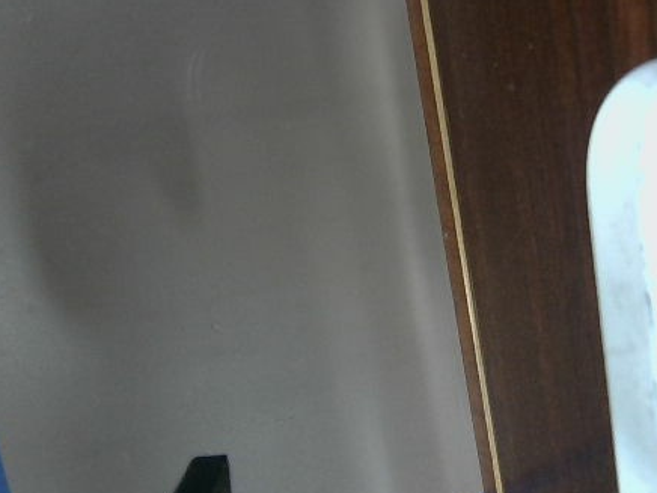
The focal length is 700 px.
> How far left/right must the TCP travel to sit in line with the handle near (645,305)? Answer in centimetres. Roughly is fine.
Roughly 3 cm to the right for the handle near (645,305).
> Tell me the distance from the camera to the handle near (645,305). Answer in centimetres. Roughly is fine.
The camera is 11 cm from the handle near (645,305).
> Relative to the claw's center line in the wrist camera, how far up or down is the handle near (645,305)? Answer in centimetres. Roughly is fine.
Move 5 cm up.
